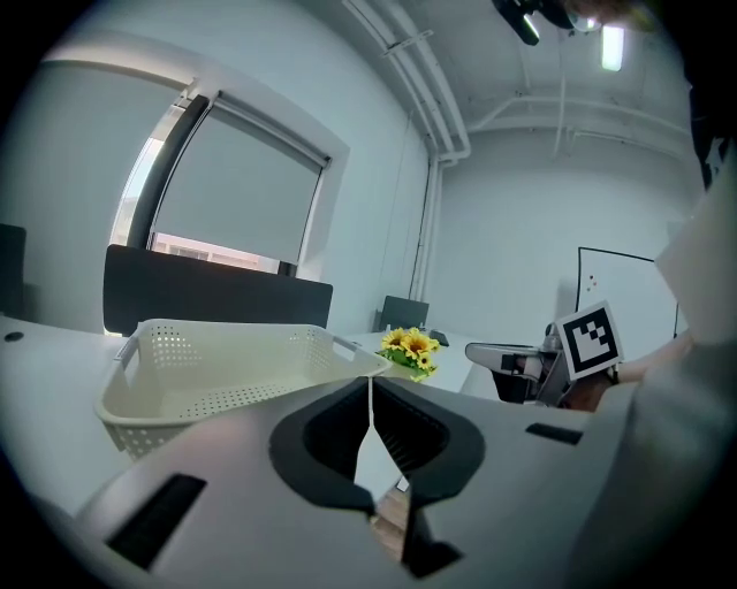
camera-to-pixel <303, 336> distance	41 centimeters
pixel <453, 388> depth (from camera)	50 centimeters
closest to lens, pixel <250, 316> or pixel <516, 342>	Pixel <250, 316>
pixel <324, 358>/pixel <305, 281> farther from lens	Pixel <305, 281>
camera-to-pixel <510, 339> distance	139 centimeters
